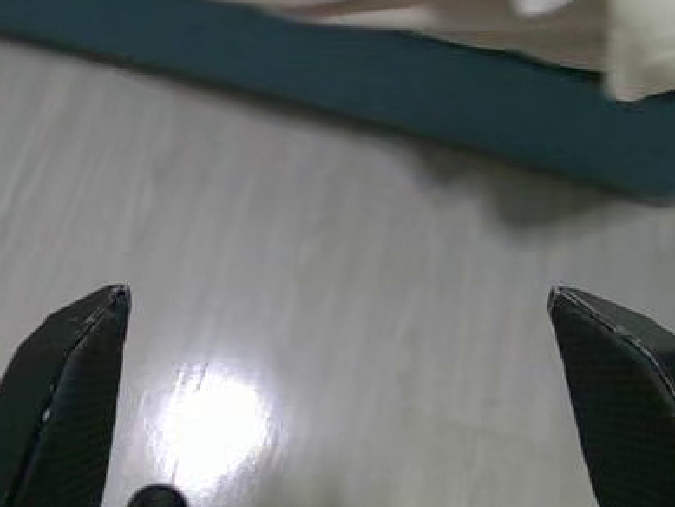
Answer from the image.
Q1. Checking: how far is the surface at 533,209 from my camera right now?
A1. 86.3cm

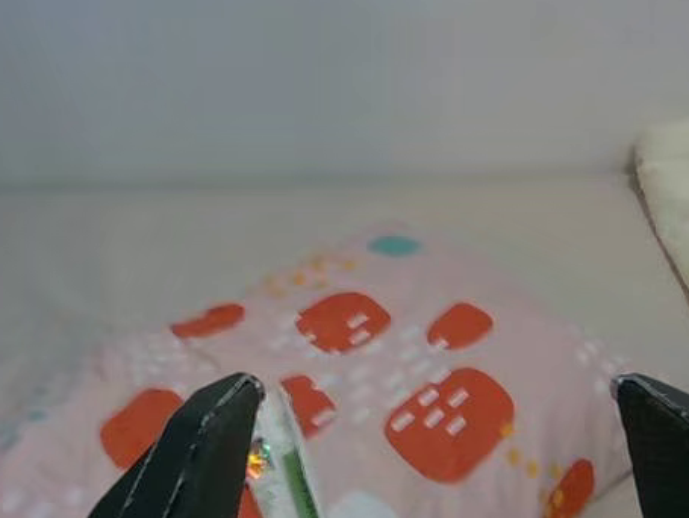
Q2. Checking: how far is the surface at 559,377 from my camera right now?
A2. 44.5cm

